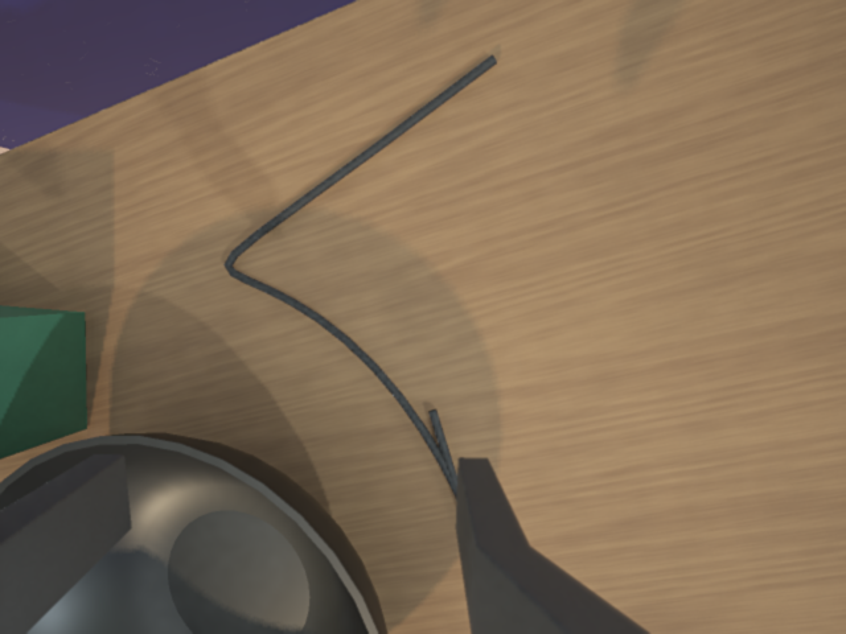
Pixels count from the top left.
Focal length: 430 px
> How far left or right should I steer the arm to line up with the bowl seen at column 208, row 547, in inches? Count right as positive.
-2.9
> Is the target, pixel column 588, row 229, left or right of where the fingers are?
right
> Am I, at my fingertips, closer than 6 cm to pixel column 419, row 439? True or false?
False
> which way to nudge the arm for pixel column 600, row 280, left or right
right
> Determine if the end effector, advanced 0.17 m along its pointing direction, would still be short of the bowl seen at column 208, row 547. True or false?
False
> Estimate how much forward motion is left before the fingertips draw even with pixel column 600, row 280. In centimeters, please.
7.9
